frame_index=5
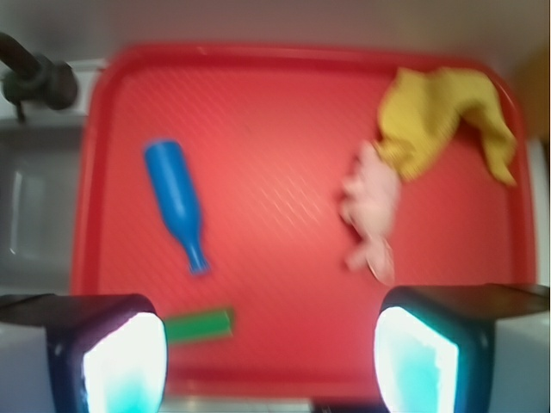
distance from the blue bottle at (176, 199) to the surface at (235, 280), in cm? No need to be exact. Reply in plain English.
Close to 9 centimetres.
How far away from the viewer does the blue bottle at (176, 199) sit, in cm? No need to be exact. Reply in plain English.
Roughly 24 centimetres.
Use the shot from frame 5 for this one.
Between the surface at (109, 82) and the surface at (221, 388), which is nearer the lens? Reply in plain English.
That's the surface at (221, 388).
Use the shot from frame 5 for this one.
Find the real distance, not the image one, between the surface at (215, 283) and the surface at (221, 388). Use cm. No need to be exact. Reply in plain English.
Estimated: 9 centimetres.
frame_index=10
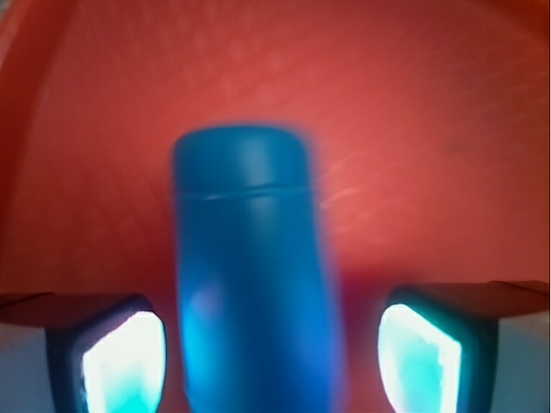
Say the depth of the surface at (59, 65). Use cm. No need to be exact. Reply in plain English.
The depth is 10 centimetres.
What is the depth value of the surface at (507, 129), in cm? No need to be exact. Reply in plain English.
The surface at (507, 129) sits about 11 centimetres away.
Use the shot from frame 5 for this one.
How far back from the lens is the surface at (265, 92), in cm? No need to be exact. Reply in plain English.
Roughly 28 centimetres from the viewpoint.
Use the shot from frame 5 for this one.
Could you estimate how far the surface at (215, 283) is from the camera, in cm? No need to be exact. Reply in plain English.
Close to 26 centimetres.
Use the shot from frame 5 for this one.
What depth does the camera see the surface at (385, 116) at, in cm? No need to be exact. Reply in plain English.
27 centimetres, roughly.
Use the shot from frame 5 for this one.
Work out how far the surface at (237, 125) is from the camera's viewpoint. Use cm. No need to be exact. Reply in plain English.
Roughly 28 centimetres.
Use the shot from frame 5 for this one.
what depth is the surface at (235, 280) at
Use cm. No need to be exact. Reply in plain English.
The depth is 26 centimetres.
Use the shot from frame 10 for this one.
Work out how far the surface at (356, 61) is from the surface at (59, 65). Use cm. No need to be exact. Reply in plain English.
Around 11 centimetres.
